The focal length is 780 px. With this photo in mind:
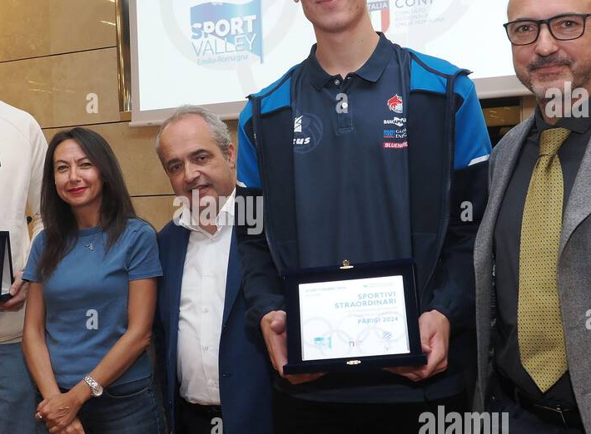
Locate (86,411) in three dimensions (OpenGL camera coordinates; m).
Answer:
(-0.60, -0.56, -2.16)

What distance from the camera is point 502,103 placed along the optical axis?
13.8ft

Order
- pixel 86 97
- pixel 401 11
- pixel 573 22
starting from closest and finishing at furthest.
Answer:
pixel 573 22 < pixel 401 11 < pixel 86 97

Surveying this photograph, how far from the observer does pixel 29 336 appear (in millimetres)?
2211

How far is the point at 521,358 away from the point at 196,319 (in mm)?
876

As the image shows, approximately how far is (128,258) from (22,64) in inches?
147

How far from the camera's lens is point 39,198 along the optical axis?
252cm

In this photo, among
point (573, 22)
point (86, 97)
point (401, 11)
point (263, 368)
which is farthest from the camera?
point (86, 97)

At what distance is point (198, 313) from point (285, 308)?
0.50m

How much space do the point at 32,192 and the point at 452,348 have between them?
149 centimetres

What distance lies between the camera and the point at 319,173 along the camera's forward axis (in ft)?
5.77

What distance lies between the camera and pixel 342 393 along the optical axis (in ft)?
5.52

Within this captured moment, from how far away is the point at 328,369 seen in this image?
5.25ft

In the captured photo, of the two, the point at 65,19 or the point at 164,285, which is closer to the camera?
the point at 164,285

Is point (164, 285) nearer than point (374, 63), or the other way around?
point (374, 63)

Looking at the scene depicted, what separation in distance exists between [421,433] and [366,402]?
0.42ft

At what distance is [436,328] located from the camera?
163 centimetres

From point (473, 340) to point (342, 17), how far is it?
2.56 feet

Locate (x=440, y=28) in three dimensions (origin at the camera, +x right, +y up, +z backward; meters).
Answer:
(0.73, 0.96, -4.11)

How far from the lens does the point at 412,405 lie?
1.66 m

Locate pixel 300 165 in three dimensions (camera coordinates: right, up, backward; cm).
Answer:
(1, 11, -177)

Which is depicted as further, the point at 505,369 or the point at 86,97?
the point at 86,97

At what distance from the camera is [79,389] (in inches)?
82.6
